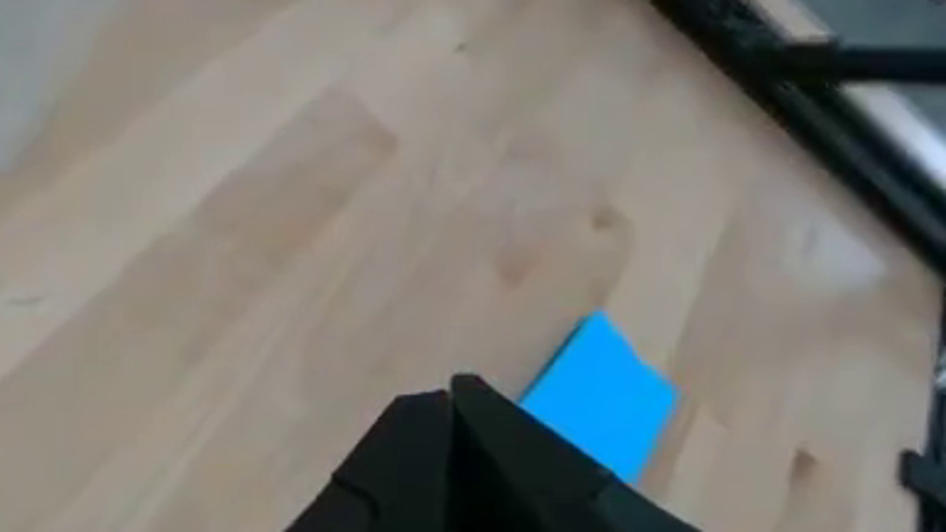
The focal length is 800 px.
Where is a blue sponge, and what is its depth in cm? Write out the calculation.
Position in the image: (599, 395)
Edges: (555, 355), (661, 435)
Span in the image = √((661 − 555)² + (435 − 355)²) = 133 px
Actual span ≈ 6.6 cm
Distance = focal length × actual span / span in the image = 800 × 6.6 / 133 = 39.7 cm
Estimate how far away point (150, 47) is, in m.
0.37
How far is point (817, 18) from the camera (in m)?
0.68
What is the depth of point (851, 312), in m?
0.52
